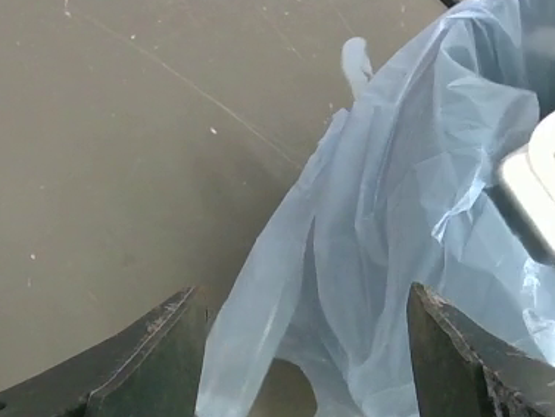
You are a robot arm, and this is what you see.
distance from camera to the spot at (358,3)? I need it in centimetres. Close to 58.6 centimetres.
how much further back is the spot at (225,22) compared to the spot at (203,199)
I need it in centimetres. Estimated 7.9 centimetres.
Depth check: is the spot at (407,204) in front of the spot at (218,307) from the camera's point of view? Yes
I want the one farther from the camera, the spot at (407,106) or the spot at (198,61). It would be the spot at (198,61).
